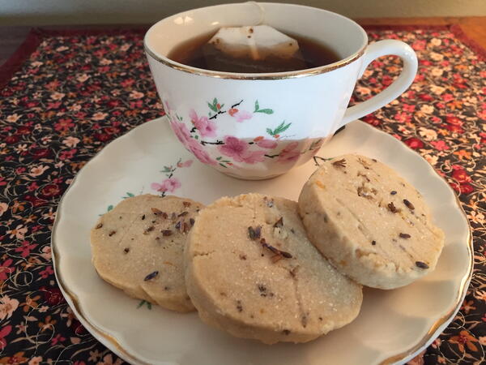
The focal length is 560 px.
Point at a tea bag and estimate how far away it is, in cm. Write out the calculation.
Pixel: (253, 50)
Opposite edges: (203, 48), (301, 53)
Span in pixels = √((301 − 203)² + (53 − 48)²) = 98 px
True span ≈ 4.2 cm
Depth = focal length × true span / span in pixels = 560 × 4.2 / 98 = 24.0 cm
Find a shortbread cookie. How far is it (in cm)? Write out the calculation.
Pixel: (264, 273)
Opposite edges: (193, 228), (345, 324)
Span in pixels = √((345 − 193)² + (324 − 228)²) = 180 px
True span ≈ 5.7 cm
Depth = focal length × true span / span in pixels = 560 × 5.7 / 180 = 17.7 cm
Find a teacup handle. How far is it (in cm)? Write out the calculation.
Pixel: (391, 88)
Opposite edges: (341, 126), (406, 44)
Span in pixels = √((406 − 341)² + (126 − 44)²) = 105 px
True span ≈ 4.2 cm
Depth = focal length × true span / span in pixels = 560 × 4.2 / 105 = 22.4 cm
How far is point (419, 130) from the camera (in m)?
0.285
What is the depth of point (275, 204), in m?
0.196
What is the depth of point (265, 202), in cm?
19.6
